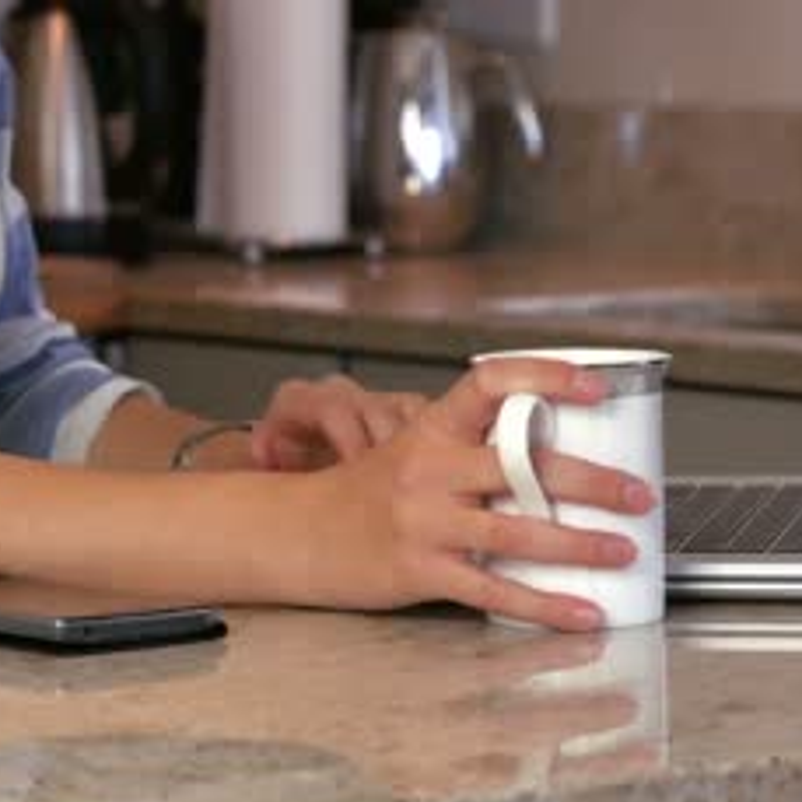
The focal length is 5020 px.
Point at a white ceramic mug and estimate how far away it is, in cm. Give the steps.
Location: (604, 446)
Edge pixels: (583, 348), (607, 625)
Span in the image = √((607 - 583)² + (625 - 348)²) = 278 px
True span ≈ 11.4 cm
Distance = focal length · true span / span in the image = 5020 · 11.4 / 278 = 205.9 cm
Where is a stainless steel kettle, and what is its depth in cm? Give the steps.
Location: (429, 131)
Edge pixels: (408, 250), (439, 22)
Span in the image = √((439 - 408)² + (250 - 22)²) = 230 px
True span ≈ 18.9 cm
Distance = focal length · true span / span in the image = 5020 · 18.9 / 230 = 412.5 cm
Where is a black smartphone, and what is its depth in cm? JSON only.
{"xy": [40, 614], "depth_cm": 205.4}
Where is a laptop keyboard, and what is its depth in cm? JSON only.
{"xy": [768, 516], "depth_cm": 227.3}
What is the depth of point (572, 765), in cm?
182.3
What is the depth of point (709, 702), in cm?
193.0
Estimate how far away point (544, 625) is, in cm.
207.4
